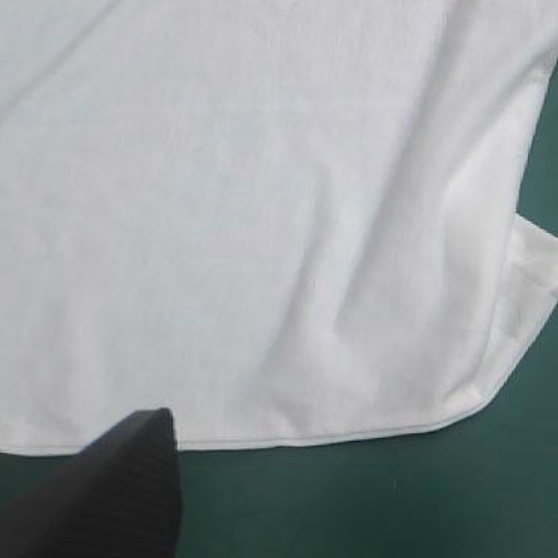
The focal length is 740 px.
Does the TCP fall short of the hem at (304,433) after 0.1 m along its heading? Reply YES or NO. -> YES
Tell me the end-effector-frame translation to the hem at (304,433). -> Go 0.033 m to the left, 0.113 m down and 0.178 m forward.
